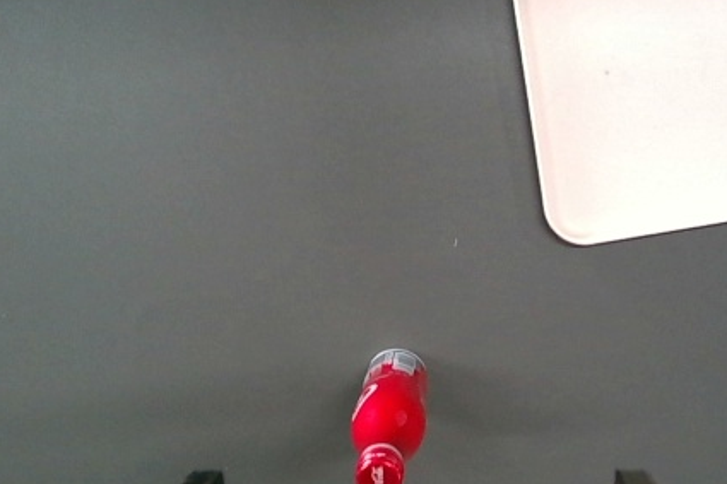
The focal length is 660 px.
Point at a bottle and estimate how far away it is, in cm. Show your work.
Position in the image: (387, 418)
Opposite edges: (353, 423), (425, 426)
Apparent size = √((425 - 353)² + (426 - 423)²) = 72 px
True size ≈ 4.9 cm
Distance = focal length · true size / apparent size = 660 · 4.9 / 72 = 44.9 cm
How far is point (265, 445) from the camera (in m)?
0.574
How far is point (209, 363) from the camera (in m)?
0.562
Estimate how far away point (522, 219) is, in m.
0.553
